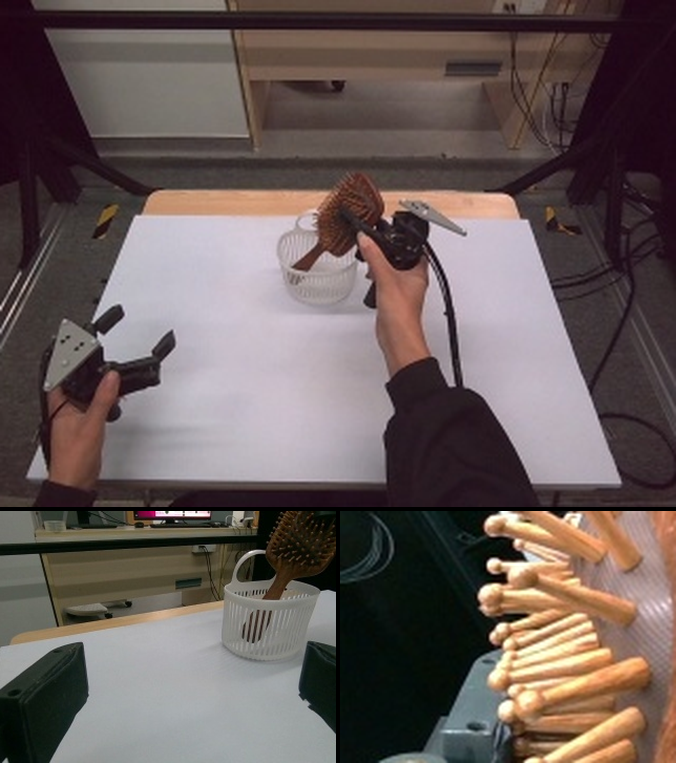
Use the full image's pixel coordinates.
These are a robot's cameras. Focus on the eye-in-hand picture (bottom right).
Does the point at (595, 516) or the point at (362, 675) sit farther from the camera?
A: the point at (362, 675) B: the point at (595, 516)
A
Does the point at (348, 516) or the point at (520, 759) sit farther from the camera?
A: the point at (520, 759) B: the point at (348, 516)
B
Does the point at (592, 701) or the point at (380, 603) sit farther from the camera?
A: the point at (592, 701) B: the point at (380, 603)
B
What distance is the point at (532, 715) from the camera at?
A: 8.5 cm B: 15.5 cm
A
